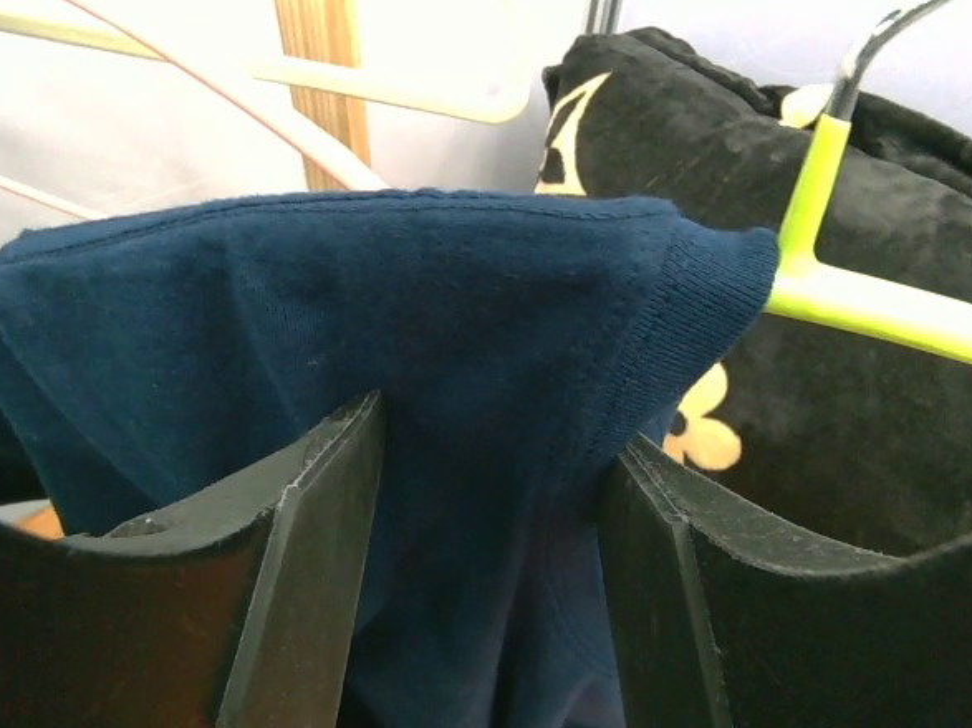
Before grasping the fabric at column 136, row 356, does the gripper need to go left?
yes
